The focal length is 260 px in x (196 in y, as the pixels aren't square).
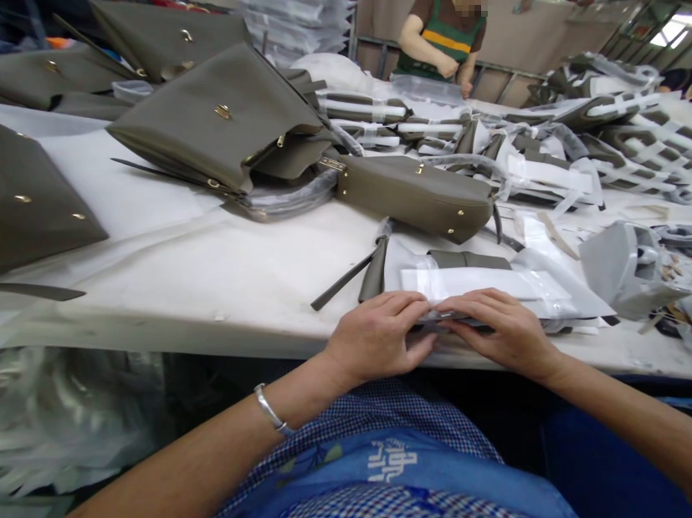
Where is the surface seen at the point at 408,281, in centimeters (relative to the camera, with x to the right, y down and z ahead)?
(8.8, 4.1, 35.1)

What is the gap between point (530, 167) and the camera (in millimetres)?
542

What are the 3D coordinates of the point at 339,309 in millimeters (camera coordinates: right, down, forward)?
(-6, 91, 361)

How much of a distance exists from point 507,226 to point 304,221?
435 millimetres

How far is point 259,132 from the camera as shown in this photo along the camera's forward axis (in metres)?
0.42

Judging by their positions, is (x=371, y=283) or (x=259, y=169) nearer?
(x=371, y=283)

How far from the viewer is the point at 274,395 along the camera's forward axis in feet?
0.83

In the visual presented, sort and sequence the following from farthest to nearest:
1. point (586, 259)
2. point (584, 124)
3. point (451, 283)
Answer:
1. point (584, 124)
2. point (586, 259)
3. point (451, 283)

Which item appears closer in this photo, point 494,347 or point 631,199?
point 494,347

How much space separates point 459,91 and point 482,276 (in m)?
1.44

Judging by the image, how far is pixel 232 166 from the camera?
1.292 feet

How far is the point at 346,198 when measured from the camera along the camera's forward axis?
0.50 meters

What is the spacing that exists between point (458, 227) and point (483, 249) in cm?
11.7

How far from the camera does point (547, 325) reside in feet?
1.03

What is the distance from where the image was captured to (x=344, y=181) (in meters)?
0.48

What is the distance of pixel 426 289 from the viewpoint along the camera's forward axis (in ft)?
1.11

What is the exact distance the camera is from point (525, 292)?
32.4 cm

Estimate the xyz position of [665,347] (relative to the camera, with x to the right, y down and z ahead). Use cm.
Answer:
(50.1, 18.6, 34.9)

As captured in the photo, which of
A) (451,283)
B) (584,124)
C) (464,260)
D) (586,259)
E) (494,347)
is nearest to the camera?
(494,347)

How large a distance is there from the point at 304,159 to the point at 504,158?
0.44 meters

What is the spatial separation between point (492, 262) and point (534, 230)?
0.724 feet

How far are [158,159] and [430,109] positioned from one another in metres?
1.13
